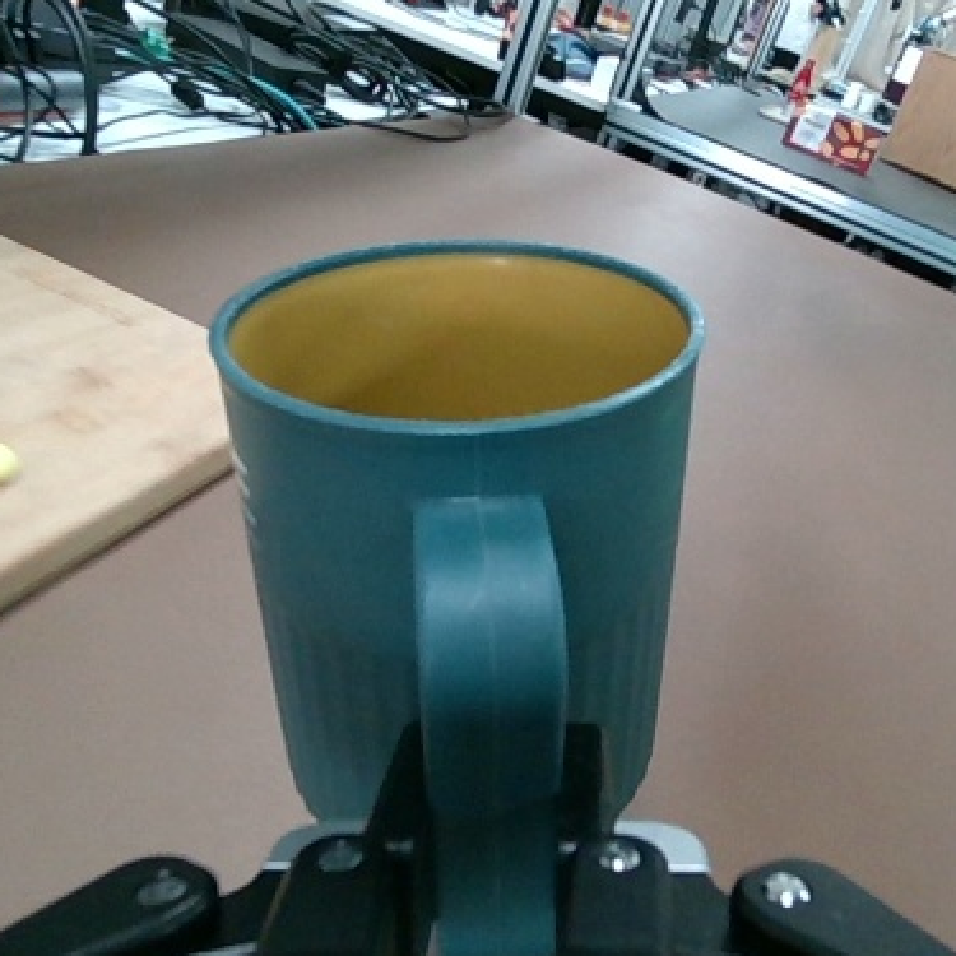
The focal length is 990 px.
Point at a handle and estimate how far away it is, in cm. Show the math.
Position in the image: (490, 628)
Opposite edges: (423, 737), (560, 731)
Span in pixels = sqrt((560 - 423)**2 + (737 - 731)**2) = 137 px
True span ~ 1.7 cm
Depth = focal length * true span / span in pixels = 990 * 1.7 / 137 = 12.3 cm
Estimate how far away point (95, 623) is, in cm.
30.5
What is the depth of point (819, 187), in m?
1.92
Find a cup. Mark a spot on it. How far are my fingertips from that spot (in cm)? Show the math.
Where the fingertips would meet: pixel (501, 782), depth ~ 16.4 cm
Cup: pixel (462, 396), depth ~ 20.0 cm
Forward = object depth - fingertip depth = 20.0 - 16.4 = 3.6 cm
Right of the fingertips ~ -1.0 cm
Down from the fingertips ~ -6.5 cm
Total distance = sqrt(forward**2 + right**2 + down**2) = sqrt(3.6**2 + (-1.0)**2 + (-6.5)**2) = 7.5 cm
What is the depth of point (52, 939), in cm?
10.1
